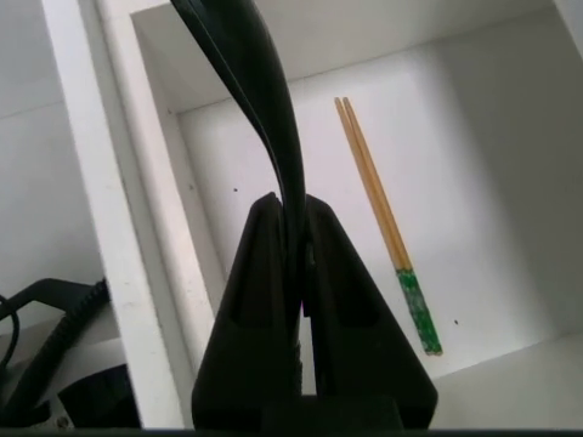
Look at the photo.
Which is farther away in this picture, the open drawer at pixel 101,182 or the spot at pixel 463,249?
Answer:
The spot at pixel 463,249 sits farther back.
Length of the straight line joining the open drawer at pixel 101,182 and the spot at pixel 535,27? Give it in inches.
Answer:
Roughly 16.2 inches in a straight line.
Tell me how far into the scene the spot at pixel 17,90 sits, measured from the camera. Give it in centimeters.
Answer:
Roughly 76.0 centimeters from the viewpoint.
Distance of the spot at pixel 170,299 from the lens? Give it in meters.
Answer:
Its depth is about 0.198 meters.
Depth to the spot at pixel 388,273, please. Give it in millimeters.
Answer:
Roughly 347 millimeters.
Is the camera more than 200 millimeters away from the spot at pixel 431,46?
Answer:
yes
